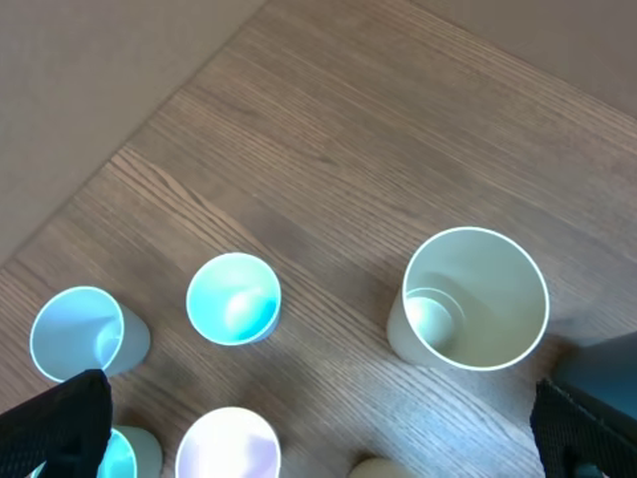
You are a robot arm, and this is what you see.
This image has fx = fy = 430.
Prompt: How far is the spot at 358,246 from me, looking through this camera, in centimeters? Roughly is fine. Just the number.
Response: 45

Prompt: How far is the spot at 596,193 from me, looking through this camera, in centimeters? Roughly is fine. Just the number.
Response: 46

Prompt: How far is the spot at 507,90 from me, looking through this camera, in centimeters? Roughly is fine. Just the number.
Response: 51

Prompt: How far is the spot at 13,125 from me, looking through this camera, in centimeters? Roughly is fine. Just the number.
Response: 41

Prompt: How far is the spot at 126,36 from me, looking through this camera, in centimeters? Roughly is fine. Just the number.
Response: 44

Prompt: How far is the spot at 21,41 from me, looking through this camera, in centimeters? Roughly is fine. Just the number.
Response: 37

